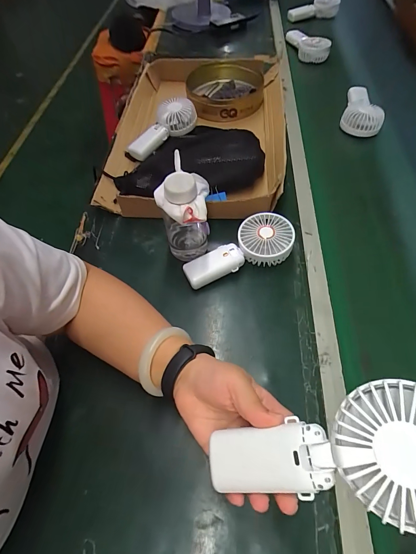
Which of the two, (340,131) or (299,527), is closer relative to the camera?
(299,527)

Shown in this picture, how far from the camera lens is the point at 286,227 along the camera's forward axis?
1.550 ft

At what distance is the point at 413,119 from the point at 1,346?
3.165 feet

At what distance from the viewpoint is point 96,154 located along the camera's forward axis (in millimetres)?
1693

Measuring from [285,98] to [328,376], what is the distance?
0.728 meters

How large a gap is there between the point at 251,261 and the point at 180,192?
17.7cm

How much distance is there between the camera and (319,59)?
85.4 centimetres

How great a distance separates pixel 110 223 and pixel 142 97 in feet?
1.386

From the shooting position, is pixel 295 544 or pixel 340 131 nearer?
pixel 295 544

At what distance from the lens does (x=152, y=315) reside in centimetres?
34.8

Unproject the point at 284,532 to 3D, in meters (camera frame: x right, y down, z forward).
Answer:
(0.081, 0.271, 0.316)

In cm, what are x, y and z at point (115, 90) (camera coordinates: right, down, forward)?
(-37.8, -76.5, 121.9)

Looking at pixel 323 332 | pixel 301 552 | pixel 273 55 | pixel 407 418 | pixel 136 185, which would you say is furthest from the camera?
pixel 273 55

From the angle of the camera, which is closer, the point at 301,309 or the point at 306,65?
the point at 301,309

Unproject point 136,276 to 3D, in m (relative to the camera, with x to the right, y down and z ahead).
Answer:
(-0.119, -0.001, 0.498)

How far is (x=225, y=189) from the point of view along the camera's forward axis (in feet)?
1.809

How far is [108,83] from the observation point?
120.5 cm

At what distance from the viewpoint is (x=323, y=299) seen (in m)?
0.461

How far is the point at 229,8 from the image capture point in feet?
3.140

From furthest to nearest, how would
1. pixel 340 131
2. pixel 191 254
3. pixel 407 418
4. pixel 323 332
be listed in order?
pixel 340 131 → pixel 191 254 → pixel 323 332 → pixel 407 418

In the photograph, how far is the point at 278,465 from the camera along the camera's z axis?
0.219m

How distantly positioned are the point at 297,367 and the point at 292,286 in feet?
0.411

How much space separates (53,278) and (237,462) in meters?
0.242
